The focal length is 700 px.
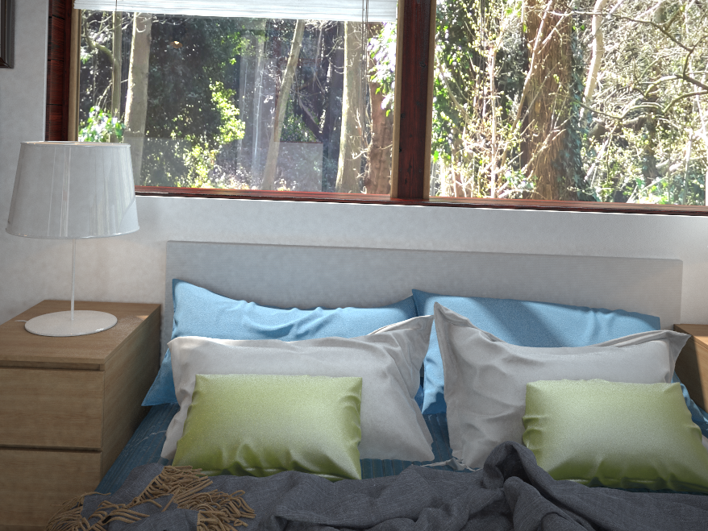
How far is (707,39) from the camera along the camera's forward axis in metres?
2.61

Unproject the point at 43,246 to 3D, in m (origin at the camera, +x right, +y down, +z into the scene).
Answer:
(-1.14, -0.07, 2.60)

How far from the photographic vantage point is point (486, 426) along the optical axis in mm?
2015

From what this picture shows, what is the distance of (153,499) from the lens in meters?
1.62

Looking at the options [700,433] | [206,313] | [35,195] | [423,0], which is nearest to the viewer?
[700,433]

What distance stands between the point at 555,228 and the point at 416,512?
4.63ft

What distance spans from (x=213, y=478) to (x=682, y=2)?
2.33 metres

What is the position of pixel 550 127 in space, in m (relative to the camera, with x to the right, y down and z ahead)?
(0.76, -0.53, 2.68)

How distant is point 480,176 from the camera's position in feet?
8.88

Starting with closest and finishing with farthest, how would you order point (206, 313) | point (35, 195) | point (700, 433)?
1. point (700, 433)
2. point (35, 195)
3. point (206, 313)

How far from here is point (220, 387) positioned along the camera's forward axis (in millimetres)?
1955

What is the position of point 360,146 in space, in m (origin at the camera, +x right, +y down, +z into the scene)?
(0.02, -0.46, 2.68)

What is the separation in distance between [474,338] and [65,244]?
1.51 metres

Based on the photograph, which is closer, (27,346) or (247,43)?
(27,346)

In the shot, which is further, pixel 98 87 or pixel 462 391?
pixel 98 87

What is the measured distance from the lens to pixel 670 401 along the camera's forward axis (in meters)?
1.96

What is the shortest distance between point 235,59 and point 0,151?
3.04 ft

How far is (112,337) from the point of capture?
2219 millimetres

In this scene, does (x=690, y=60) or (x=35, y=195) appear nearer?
(x=35, y=195)

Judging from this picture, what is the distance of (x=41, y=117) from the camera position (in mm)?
2509

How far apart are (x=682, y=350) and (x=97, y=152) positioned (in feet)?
6.86

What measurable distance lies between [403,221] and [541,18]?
3.10 feet

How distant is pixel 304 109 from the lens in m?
2.65
